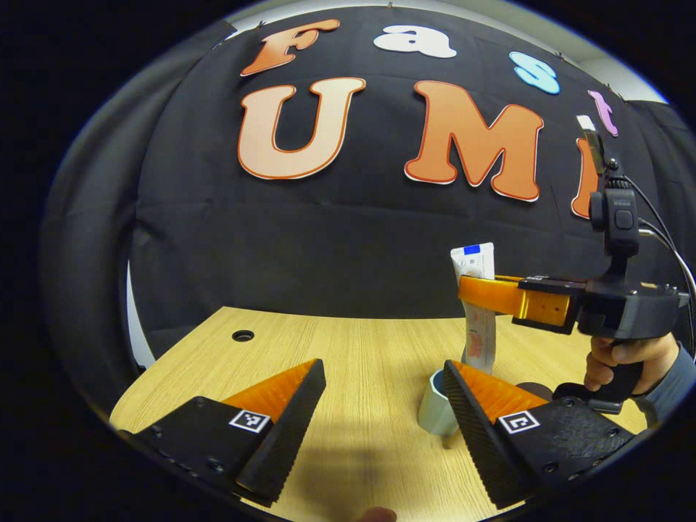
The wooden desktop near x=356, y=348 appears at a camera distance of forty-nine centimetres.
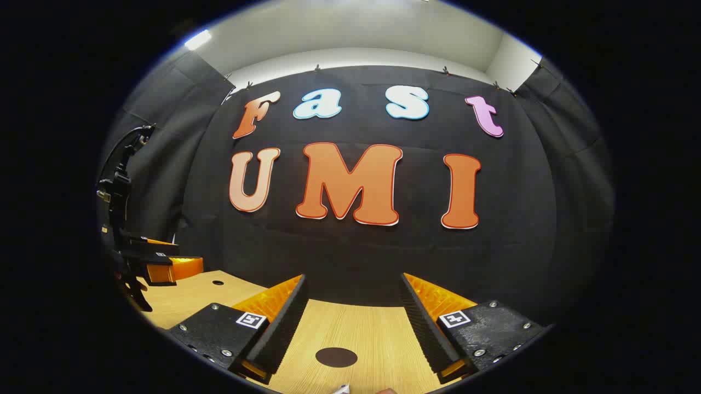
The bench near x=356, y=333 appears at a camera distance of thirty-five centimetres.
